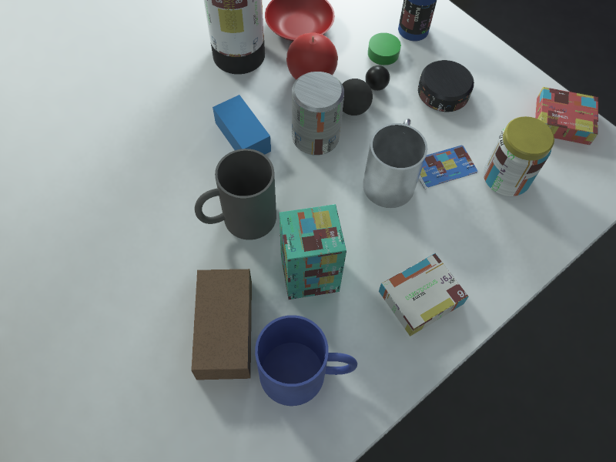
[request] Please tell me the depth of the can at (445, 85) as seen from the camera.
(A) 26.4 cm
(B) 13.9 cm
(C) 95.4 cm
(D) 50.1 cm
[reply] C
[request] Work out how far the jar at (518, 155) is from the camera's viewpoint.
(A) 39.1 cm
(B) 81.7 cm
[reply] B
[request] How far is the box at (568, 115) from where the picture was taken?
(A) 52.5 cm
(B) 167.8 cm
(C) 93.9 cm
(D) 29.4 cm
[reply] C
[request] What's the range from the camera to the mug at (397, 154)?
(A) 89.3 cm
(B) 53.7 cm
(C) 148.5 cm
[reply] A
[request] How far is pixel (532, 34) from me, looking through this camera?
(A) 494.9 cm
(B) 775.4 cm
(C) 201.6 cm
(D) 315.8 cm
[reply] C
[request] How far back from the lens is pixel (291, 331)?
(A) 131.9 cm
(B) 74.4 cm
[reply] B
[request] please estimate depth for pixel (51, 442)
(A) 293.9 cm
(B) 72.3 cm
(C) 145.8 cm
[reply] B
